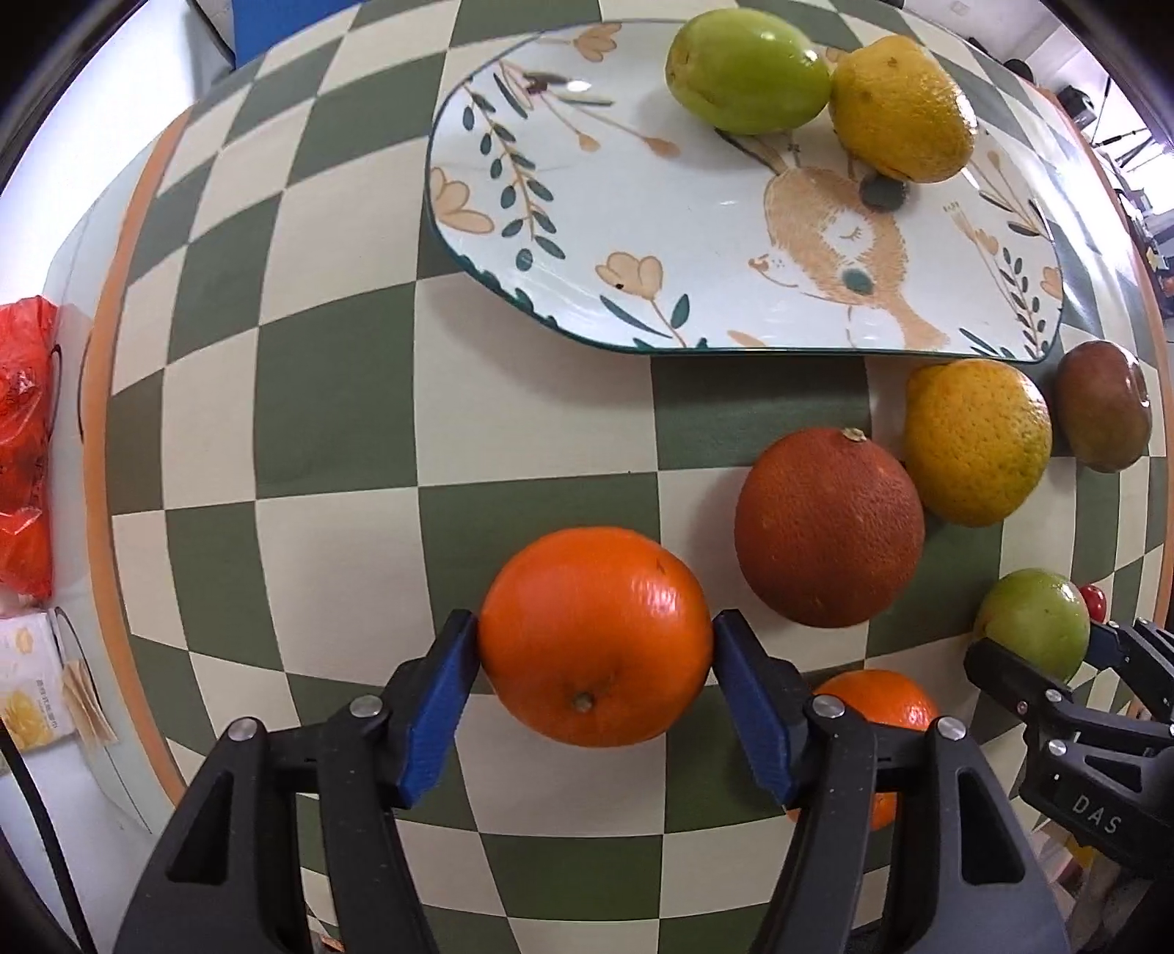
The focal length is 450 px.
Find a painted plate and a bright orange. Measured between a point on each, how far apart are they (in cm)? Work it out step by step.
Painted plate: at (629, 227), depth ≈ 13.2 cm
Bright orange: at (593, 634), depth ≈ 9.1 cm
Offset across the image ≈ 12.1 cm
Depth offset = 13.2 - 9.1 = 4.1 cm
Straight-line distance = √(offset across the image² + depth offset²) = √(12.1² + 4.1²) = 12.8 cm
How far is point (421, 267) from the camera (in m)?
0.144
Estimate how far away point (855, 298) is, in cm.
13.0
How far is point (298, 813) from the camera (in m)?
0.157
